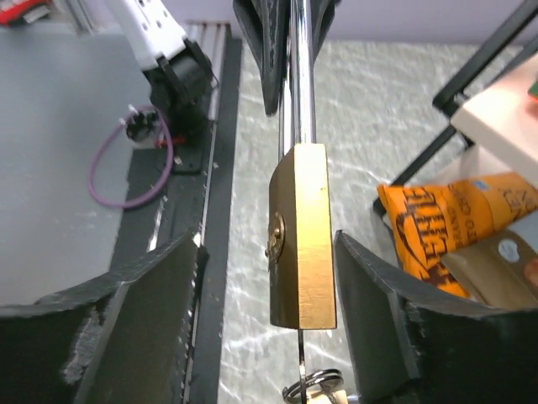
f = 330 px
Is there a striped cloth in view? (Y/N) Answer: N
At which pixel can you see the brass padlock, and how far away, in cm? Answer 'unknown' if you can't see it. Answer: (304, 236), 8 cm
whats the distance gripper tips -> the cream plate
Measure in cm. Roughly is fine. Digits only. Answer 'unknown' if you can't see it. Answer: unknown
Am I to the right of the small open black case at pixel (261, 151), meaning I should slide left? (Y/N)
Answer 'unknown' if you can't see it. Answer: unknown
